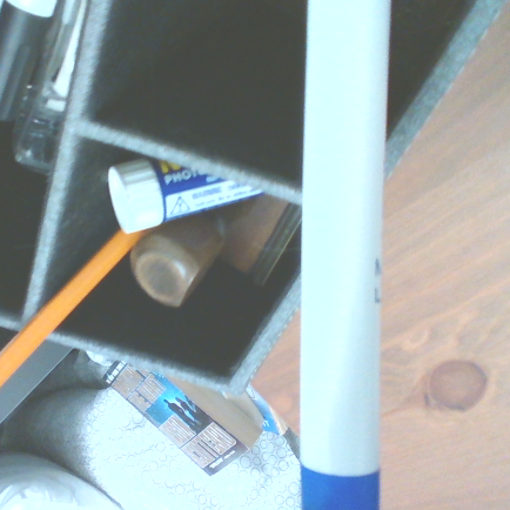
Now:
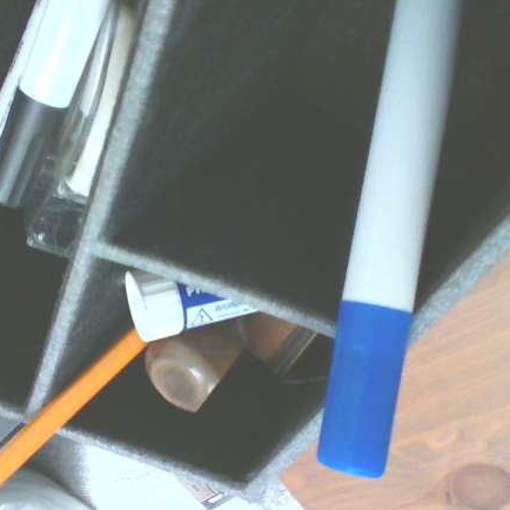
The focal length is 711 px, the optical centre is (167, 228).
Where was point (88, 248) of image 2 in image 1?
[73, 127]
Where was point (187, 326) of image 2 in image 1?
[167, 215]
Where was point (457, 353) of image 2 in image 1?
[424, 249]
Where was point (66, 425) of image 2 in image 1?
[59, 330]
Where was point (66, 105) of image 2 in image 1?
[48, 15]
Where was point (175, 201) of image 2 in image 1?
[151, 89]
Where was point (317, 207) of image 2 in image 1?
[283, 97]
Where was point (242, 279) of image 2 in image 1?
[214, 151]
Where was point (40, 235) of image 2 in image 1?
[28, 151]
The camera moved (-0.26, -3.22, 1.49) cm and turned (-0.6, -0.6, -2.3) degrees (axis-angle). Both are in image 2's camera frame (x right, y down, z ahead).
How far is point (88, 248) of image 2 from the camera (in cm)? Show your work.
Same point in image 1: (73, 127)
Lens distortion: small
Corrected for the turn = (73, 127) rotated by (0.6, 0.6, 2.3) degrees = (85, 116)
Disparity in y = 116 - 248 = -132 px
Pixels from centre = 116 - 228 = -112 px
Depth = (focal length * move down - pixels from centre * move ahead) / disparity = (711 * (-3.22) - (-112) * 1.49) / (-132) = (-2289.42 - (-166.88)) / (-132) = -2122.54 / (-132) = 16.1 cm
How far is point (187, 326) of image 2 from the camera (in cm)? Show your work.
Same point in image 1: (167, 215)
Lens distortion: small
Corrected for the turn = (167, 215) rotated by (0.6, 0.6, 2.3) degrees = (175, 208)
Disparity in y = 208 - 326 = -118 px
Pixels from centre = 208 - 228 = -20 px
Depth = (focal length * move down - pixels from centre * move ahead) / disparity = (711 * (-3.22) - (-20) * 1.49) / (-118) = (-2289.42 - (-29.8)) / (-118) = -2259.62 / (-118) = 19.1 cm
